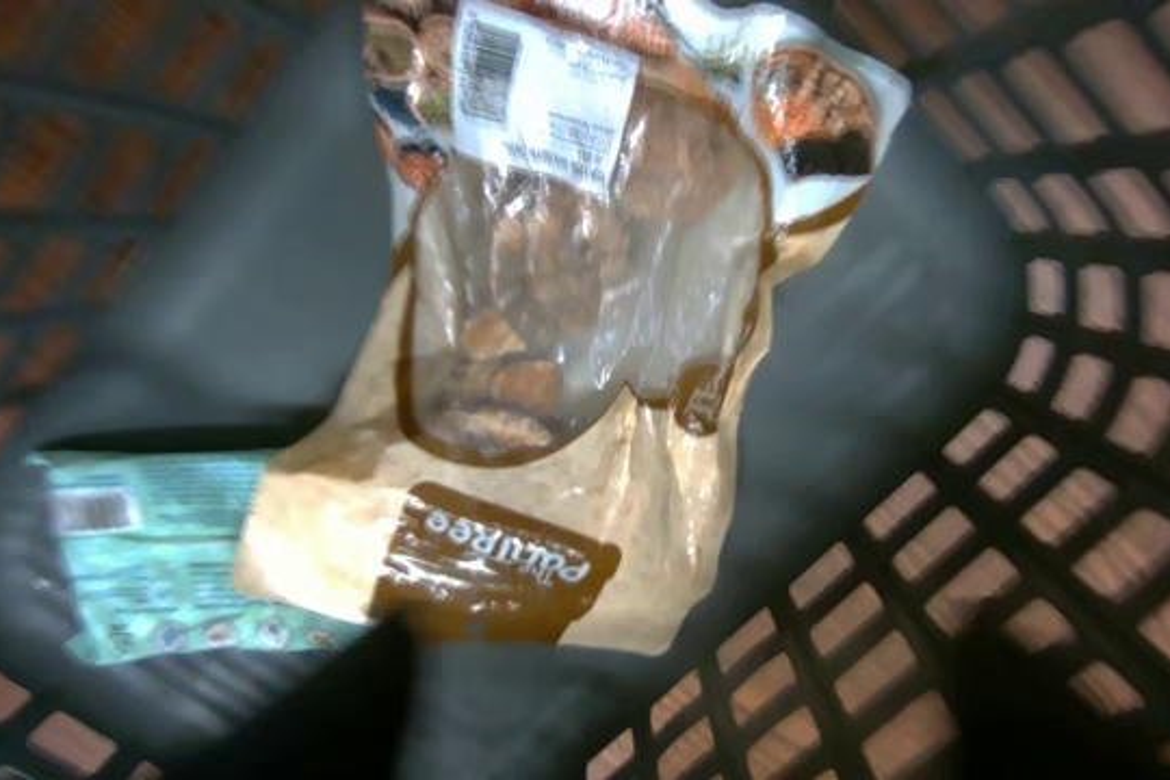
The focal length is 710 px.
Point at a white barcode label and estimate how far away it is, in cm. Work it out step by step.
Position in the image: (94, 510)
Endpoints: (53, 511), (139, 511)
Span in the image = 139 - 53 = 86 px
Physical span: about 2.7 cm
Distance = focal length * physical span / span in the image = 710 * 2.7 / 86 = 22.3 cm
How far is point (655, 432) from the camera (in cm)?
22.1
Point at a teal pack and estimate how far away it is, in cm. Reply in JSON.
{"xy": [146, 510], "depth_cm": 22.8}
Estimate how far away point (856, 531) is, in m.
0.244
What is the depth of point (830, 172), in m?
0.198
